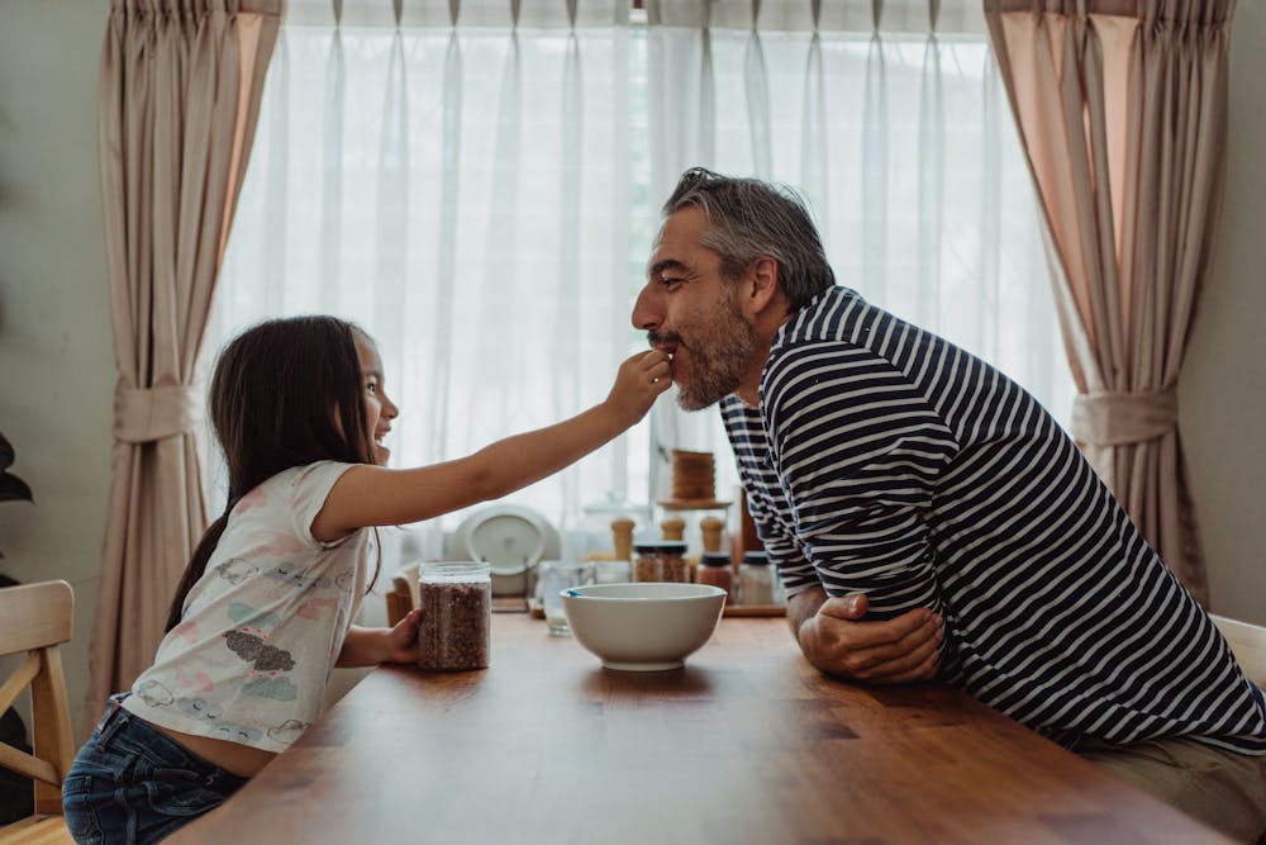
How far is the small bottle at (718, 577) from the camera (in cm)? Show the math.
Edges: (728, 554), (728, 602)
Actual size ≈ 9.2 cm
Size in pixels = 602 - 554 = 48 px
Focal length ≈ 1100 px
Distance from the camera = focal length × actual size / size in pixels = 1100 × 9.2 / 48 = 210.8 cm
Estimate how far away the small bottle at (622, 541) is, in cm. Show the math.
Edges: (622, 517), (622, 560)
Actual size ≈ 9.9 cm
Size in pixels = 560 - 517 = 43 px
Distance from the camera = focal length × actual size / size in pixels = 1100 × 9.9 / 43 = 253.3 cm
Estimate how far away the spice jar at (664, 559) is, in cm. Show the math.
Edges: (632, 561), (688, 562)
Actual size ≈ 10.2 cm
Size in pixels = √((688 - 632)² + (562 - 561)²) = 56 px
Distance from the camera = focal length × actual size / size in pixels = 1100 × 10.2 / 56 = 200.4 cm
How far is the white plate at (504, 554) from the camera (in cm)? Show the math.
Edges: (451, 549), (560, 549)
Actual size ≈ 26.7 cm
Size in pixels = 560 - 451 = 109 px
Distance from the camera = focal length × actual size / size in pixels = 1100 × 26.7 / 109 = 269.4 cm
